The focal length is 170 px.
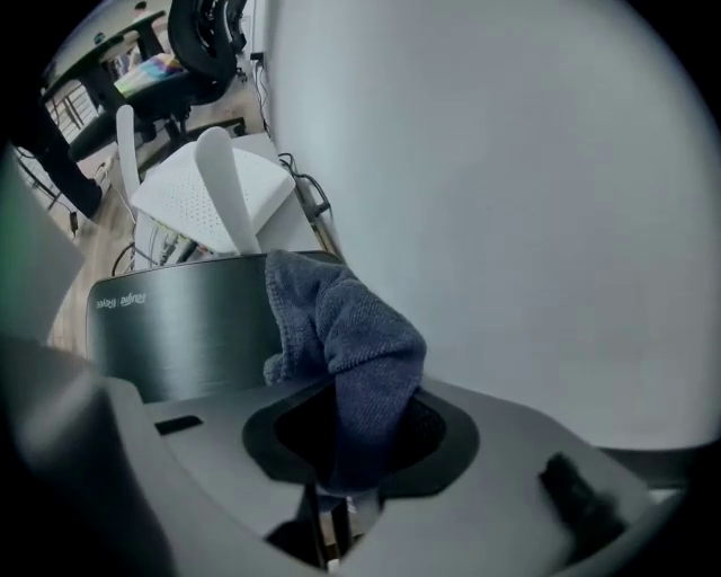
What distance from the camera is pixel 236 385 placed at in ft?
0.30

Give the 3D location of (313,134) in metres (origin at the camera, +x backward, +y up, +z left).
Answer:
(-0.201, 0.234, 0.077)

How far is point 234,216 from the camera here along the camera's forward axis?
0.252ft

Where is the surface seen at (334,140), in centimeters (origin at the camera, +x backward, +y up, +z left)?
(-16.6, 17.9, 3.7)

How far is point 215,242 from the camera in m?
0.12

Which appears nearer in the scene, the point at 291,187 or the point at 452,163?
the point at 452,163

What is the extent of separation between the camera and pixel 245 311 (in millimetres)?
99

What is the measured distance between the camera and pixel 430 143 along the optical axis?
0.273ft

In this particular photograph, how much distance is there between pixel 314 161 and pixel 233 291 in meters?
0.24

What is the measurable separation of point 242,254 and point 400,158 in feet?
0.45

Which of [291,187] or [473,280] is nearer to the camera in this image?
[473,280]

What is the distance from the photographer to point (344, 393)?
0.258ft

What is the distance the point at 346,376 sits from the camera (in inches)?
3.17

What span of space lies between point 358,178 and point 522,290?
0.17 metres

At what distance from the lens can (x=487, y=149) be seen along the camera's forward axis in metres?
0.06

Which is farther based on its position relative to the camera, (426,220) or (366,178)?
(366,178)

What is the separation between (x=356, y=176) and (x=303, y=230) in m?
0.08
